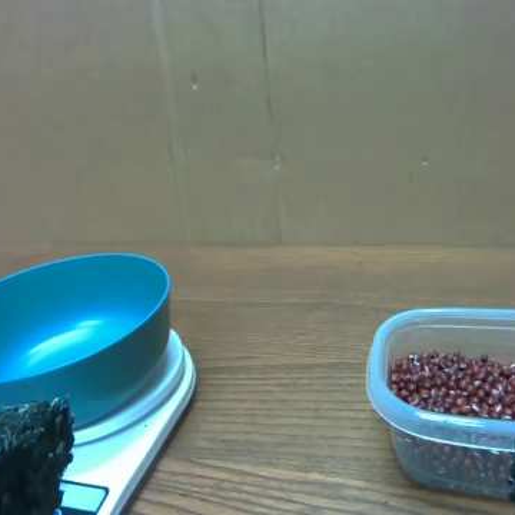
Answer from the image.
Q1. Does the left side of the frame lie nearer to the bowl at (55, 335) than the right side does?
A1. yes

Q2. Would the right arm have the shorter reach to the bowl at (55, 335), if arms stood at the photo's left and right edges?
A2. no

